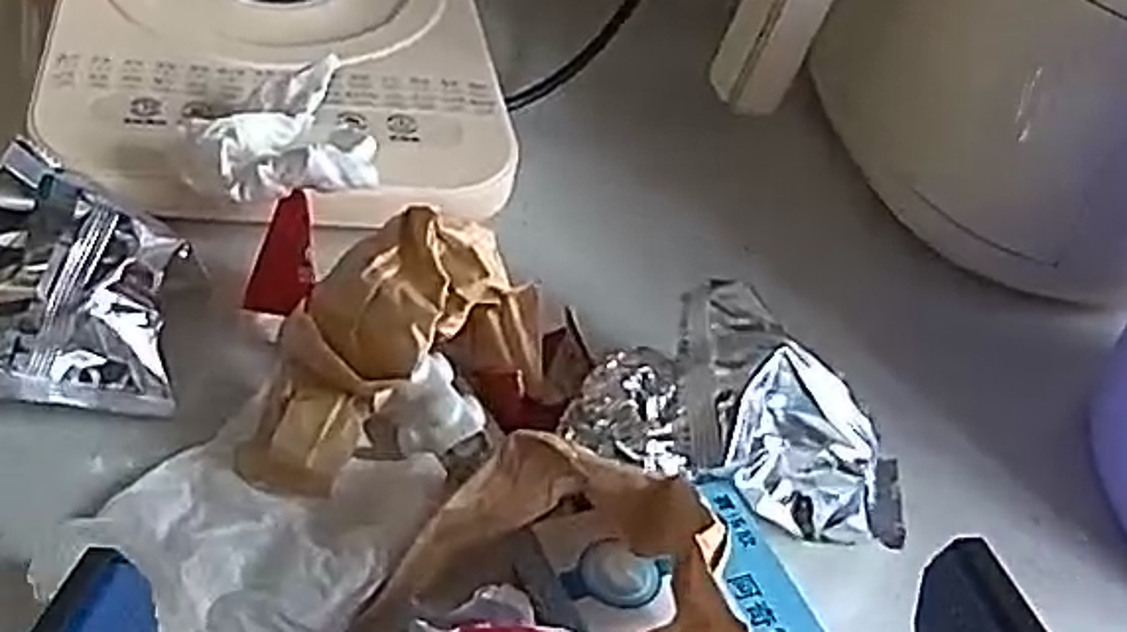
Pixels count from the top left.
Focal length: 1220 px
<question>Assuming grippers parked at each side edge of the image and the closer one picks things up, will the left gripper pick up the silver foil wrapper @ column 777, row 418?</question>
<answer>no</answer>
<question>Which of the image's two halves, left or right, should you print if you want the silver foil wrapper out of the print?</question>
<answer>left</answer>
